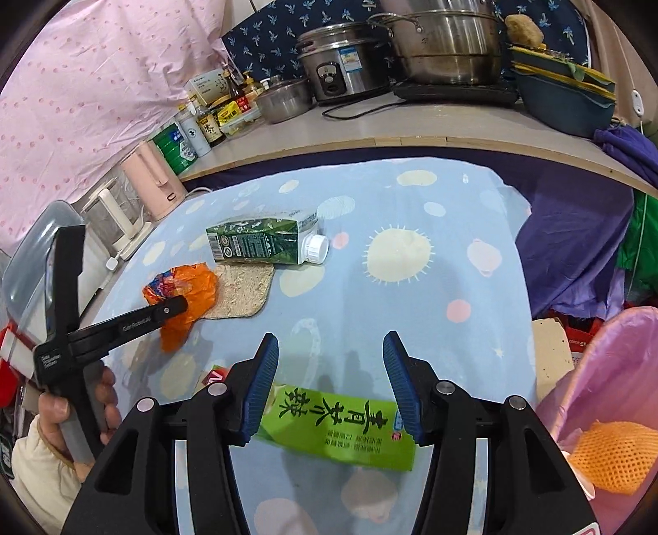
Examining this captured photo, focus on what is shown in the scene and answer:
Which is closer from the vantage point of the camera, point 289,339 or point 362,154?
point 289,339

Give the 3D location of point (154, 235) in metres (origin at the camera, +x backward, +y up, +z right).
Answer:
(-0.482, 0.095, -0.408)

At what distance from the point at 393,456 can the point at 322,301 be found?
140mm

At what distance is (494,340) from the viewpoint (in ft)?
0.502

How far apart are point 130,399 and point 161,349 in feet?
0.262

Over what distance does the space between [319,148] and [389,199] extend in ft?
0.713

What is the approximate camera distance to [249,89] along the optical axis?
2.658ft

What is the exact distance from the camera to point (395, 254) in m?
0.227

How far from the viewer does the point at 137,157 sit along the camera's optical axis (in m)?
0.511

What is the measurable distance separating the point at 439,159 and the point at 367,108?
307 mm

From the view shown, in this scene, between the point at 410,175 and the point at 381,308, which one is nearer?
the point at 381,308

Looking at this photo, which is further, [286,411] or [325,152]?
[325,152]

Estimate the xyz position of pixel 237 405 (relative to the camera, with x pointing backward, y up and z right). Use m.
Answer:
(-0.072, -0.042, -0.031)

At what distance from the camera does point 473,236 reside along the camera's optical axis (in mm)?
216

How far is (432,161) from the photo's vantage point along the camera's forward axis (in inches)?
12.63

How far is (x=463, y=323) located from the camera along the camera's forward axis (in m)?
0.169

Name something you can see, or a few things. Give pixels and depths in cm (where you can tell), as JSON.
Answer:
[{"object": "bright green tea box", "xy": [341, 428], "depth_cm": 12.2}, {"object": "orange net", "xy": [613, 455]}, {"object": "pink-lined bin", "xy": [609, 371]}]

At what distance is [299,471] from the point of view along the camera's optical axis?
0.133m
